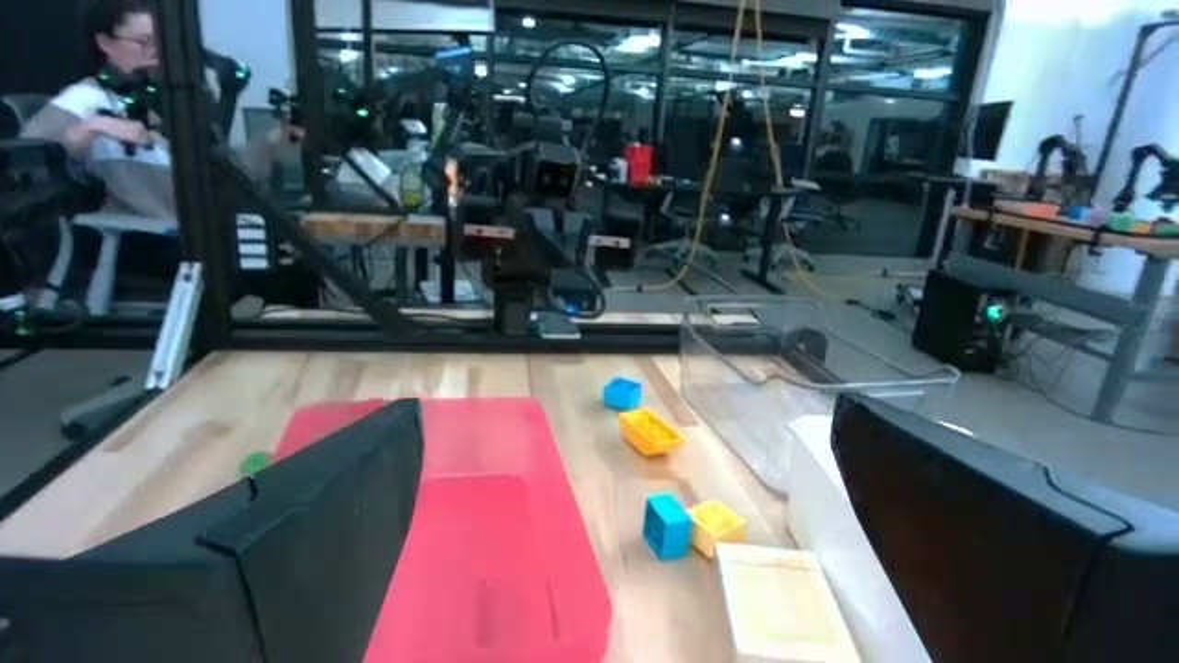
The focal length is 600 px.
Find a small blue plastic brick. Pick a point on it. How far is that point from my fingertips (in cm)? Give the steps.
Where the fingertips would meet: pixel (644, 429), depth ≈ 10.9 cm
Small blue plastic brick: pixel (665, 516), depth ≈ 41.2 cm
Forward = object depth − fingertip depth = 41.2 − 10.9 = 30.3 cm
Right of the fingertips ≈ 4.4 cm
Down from the fingertips ≈ 11.2 cm
Distance = √(forward² + right² + down²) = √(30.3² + 4.4² + 11.2²) = 32.6 cm
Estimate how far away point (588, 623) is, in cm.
29.1
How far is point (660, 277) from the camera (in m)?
4.42
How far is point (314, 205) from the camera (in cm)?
176.9
